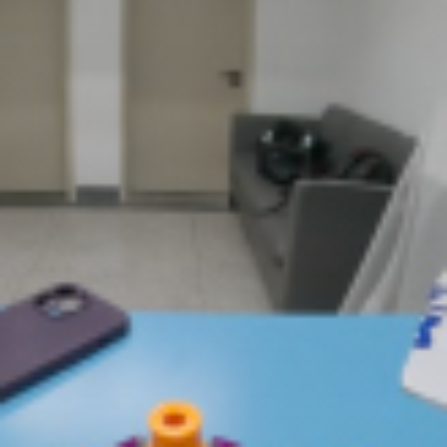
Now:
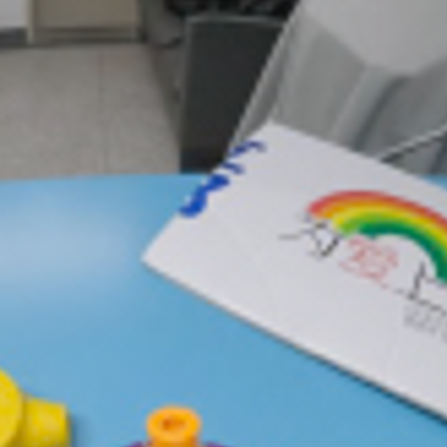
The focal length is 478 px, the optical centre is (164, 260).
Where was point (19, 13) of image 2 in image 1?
[113, 172]
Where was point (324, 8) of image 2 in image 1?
[442, 166]
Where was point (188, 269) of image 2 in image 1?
[439, 392]
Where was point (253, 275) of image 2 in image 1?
out of view
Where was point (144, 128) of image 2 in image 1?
[240, 293]
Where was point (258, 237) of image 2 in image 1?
out of view
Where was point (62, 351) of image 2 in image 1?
out of view
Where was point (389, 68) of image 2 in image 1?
out of view
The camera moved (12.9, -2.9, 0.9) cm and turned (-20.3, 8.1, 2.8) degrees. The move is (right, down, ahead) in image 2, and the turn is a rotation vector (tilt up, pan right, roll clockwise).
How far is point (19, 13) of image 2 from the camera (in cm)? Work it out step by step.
Match in image 1: (113, 172)
Lens distortion: too large to triangulate
Depth by eye ~ 290.2 cm
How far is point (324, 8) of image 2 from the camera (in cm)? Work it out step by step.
Match in image 1: (442, 166)
Lens distortion: too large to triangulate
Depth by eye ~ 79.6 cm
